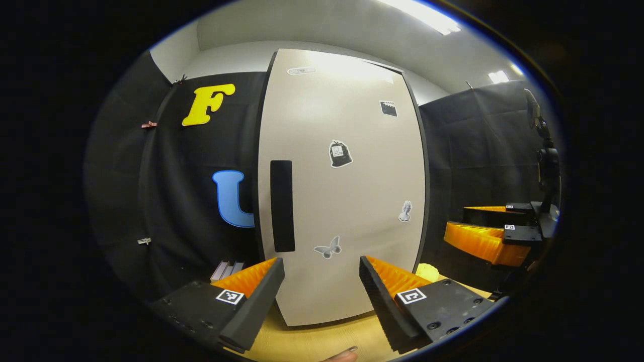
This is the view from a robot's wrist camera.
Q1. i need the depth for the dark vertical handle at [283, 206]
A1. The dark vertical handle at [283, 206] sits 25.7 cm from the camera.

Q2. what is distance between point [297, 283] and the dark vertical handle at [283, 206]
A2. Point [297, 283] and the dark vertical handle at [283, 206] sit about 18.4 cm from each other.

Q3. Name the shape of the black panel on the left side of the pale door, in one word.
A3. Rectangular

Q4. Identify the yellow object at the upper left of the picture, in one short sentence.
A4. It is a yellow letter F.

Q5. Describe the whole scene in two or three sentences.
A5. A fisheye view shows a tall pale door or panel with a long black strip and several small stickers, including a butterfly, standing on a light wooden surface. Dark fabric hangs on both sides, with a yellow letter F and a blue curved letter on the left. Black and orange gripper fingers reach in from the bottom, and another similar gripper is visible on the right.

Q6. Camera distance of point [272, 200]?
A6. In camera coordinates, point [272, 200] has a depth of 25.4 cm.

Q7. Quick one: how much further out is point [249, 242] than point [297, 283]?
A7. The extra depth of point [249, 242] over point [297, 283] is 41.1 cm.

